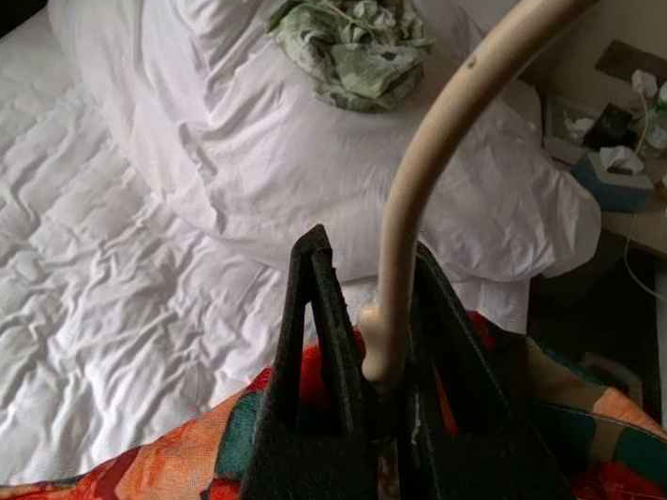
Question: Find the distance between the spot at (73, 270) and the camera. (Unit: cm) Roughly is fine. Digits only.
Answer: 94

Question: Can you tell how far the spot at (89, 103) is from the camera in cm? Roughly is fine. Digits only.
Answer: 117

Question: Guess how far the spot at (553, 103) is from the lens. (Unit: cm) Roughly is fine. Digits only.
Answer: 173

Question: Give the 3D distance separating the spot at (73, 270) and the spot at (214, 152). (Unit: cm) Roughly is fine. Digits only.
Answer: 29

